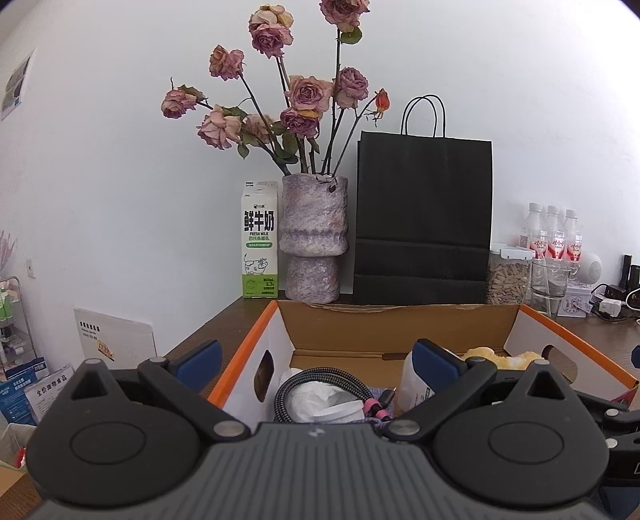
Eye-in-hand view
depth of the black paper bag at pixel x=423, y=223 ... 508 millimeters.
distance camera to pixel x=247, y=250 ... 575 millimeters.
farther of the milk carton at pixel x=259, y=239 and pixel x=297, y=81 ... The milk carton at pixel x=259, y=239.
measured distance the milk carton at pixel x=259, y=239 to the black paper bag at pixel x=423, y=223 ... 311 millimeters.
measured depth of pixel x=381, y=130 ... 580 millimeters.
measured depth of pixel x=443, y=325 ... 345 millimeters.
measured depth of pixel x=533, y=293 ... 471 millimeters.
